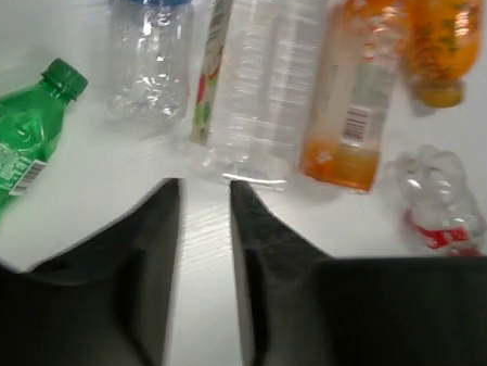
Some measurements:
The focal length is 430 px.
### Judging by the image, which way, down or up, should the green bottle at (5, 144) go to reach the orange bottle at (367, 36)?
Up.

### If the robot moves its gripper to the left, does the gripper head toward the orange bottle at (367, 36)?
No.

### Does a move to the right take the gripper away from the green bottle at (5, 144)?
Yes.

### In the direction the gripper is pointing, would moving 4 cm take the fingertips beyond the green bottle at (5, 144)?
No.

